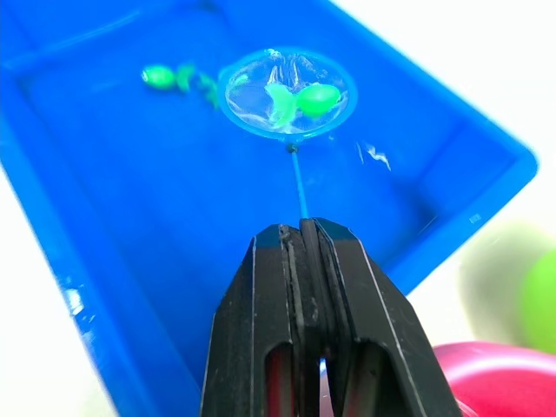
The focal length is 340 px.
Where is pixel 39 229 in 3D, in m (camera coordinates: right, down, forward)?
(-0.093, 0.009, 0.130)

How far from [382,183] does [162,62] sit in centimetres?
18.8

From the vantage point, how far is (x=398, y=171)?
212 millimetres

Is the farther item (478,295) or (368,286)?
(478,295)

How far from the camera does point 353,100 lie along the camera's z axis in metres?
0.189

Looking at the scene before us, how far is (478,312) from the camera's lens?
0.189 m

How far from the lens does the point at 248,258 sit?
0.234 feet

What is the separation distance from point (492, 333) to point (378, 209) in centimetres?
9.1

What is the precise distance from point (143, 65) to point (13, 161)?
0.140 meters

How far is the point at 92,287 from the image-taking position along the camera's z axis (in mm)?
120

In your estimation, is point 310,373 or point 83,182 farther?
point 83,182

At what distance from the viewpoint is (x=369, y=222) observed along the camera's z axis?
0.202 metres

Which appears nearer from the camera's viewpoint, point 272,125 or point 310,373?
point 310,373

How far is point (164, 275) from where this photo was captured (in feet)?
0.601

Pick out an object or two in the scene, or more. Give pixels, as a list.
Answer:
- net [287,94]

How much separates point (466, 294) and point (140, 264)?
184 millimetres

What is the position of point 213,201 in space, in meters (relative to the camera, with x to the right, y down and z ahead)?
(-0.040, -0.003, 0.208)

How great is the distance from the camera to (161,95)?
24.6cm
